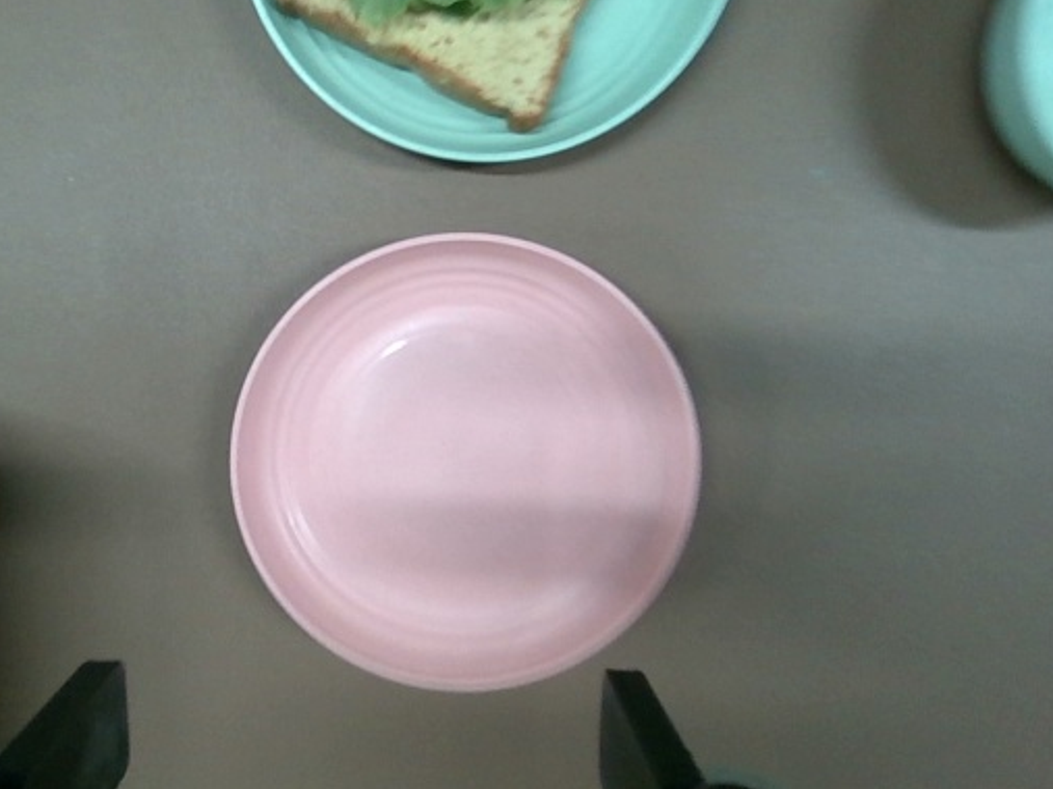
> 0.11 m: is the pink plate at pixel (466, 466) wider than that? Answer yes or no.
yes
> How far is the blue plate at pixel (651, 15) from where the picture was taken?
around 0.325 m
